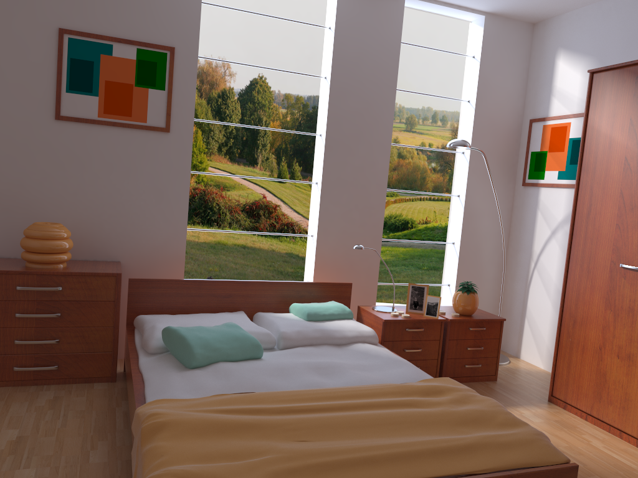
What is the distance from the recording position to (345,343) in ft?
10.2

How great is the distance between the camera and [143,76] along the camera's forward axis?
10.9ft

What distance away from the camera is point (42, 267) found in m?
2.97

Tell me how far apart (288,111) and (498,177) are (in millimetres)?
2415

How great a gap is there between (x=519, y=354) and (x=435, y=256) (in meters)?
2.03

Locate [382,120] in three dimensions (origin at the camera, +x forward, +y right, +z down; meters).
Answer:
(3.94, 0.46, -0.85)

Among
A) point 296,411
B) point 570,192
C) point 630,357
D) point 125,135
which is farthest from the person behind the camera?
point 570,192

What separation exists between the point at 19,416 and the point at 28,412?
0.05 meters

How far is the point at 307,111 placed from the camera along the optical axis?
5852 millimetres

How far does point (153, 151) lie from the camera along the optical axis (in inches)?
134

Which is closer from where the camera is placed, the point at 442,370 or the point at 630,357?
the point at 630,357

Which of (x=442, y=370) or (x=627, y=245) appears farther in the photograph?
(x=442, y=370)

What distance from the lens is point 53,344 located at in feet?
9.70

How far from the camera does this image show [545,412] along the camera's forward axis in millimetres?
3195

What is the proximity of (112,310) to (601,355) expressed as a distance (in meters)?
2.70

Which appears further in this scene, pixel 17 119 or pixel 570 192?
pixel 570 192

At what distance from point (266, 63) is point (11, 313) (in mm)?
3723

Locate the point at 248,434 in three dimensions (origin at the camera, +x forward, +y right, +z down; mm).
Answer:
(1876, -238, 663)

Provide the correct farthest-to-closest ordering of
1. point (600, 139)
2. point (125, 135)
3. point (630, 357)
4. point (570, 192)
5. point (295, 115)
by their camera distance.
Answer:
point (295, 115)
point (570, 192)
point (125, 135)
point (600, 139)
point (630, 357)

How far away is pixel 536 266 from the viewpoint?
417 centimetres

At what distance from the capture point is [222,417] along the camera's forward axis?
6.38 feet

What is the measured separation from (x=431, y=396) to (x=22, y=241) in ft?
7.40

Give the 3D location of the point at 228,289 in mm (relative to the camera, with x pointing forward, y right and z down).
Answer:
(3421, -557, 314)
